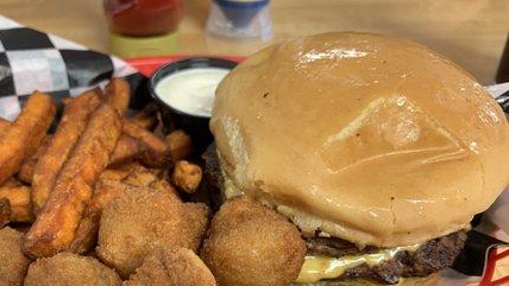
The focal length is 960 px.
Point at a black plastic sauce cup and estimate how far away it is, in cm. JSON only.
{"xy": [182, 116], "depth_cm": 45.3}
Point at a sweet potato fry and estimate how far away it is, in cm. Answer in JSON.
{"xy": [75, 185], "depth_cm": 38.6}
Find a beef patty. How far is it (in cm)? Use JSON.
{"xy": [341, 248], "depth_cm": 37.7}
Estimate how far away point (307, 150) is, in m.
0.37
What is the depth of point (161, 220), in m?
0.36
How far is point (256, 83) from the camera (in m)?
0.41
